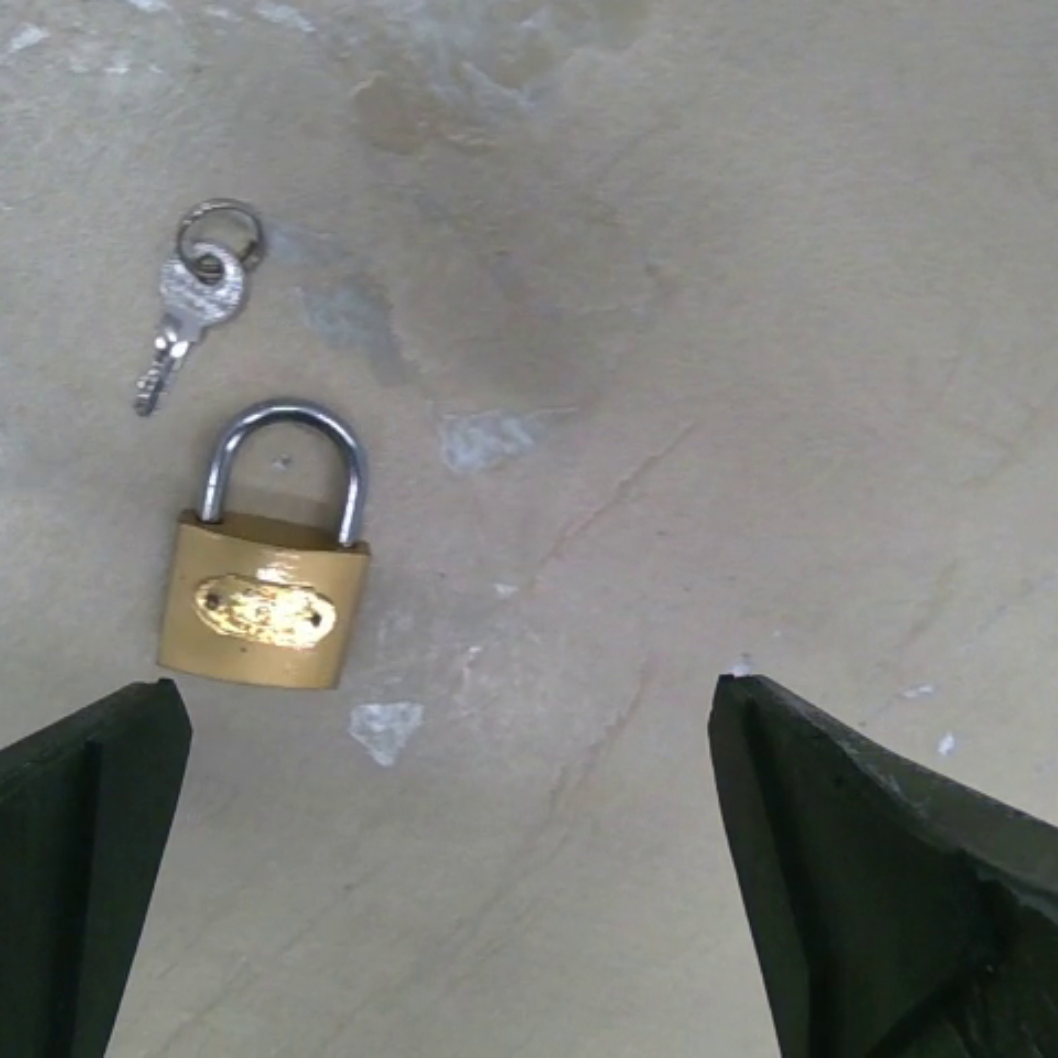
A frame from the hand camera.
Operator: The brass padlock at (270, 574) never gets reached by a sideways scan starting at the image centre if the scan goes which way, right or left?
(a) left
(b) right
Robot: (b) right
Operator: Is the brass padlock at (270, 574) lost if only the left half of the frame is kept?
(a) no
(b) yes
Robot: (a) no
